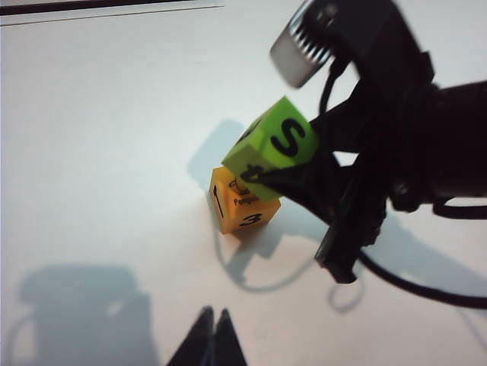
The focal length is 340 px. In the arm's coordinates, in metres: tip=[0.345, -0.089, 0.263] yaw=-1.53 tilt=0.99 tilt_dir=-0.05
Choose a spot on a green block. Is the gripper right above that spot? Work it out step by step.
Green block: at (279, 140)
Spot straight below the gripper: (198, 351)
Offset right in the image ≈ 0.044 m
Offset up in the image ≈ 0.134 m
Image right, in the arm's axes = (cos(yaw), sin(yaw)) = (cos(-1.53), sin(-1.53)) = (0.041, -0.999)
Image up, in the arm's axes = (-sin(yaw), cos(yaw)) = (0.999, 0.041)
Move = offset right · image right + offset up · image up = 0.044 · (0.041, -0.999) + 0.134 · (0.999, 0.041) = (0.136, -0.038) m
Goal = tip + move = (0.345, -0.089) + (0.136, -0.038) = (0.481, -0.127) m
Length of the move = √(0.136² + (-0.038)²) = 0.141 m
Lined up (within 0.02 m)? 0.141 ≥ 0.02, so no
